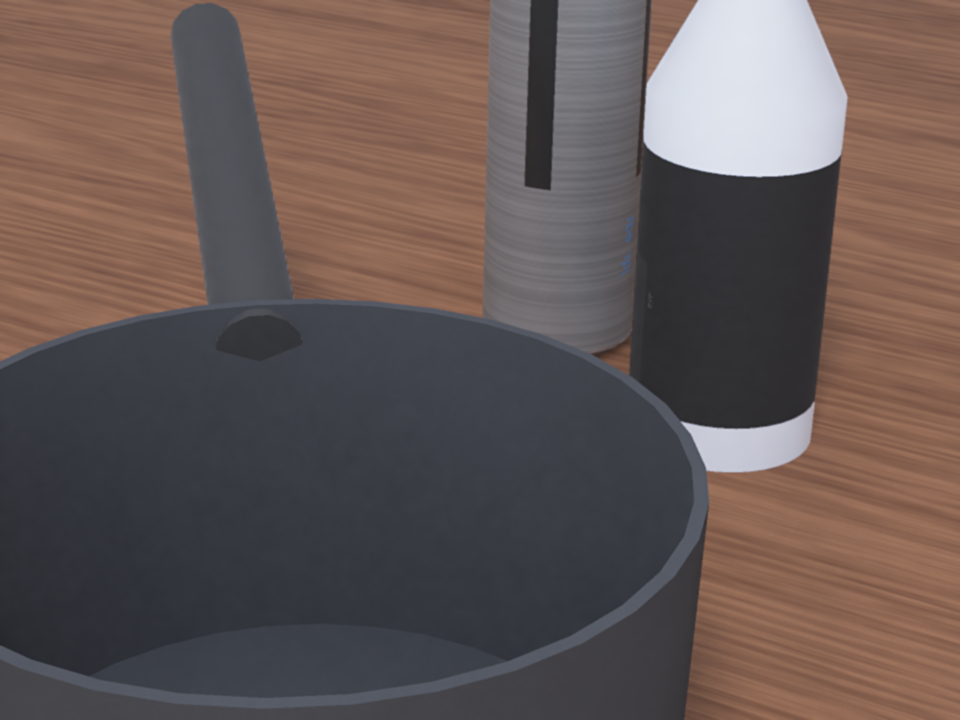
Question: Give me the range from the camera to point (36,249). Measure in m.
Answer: 0.748

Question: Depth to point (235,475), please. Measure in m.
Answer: 0.488

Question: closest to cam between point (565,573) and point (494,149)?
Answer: point (565,573)

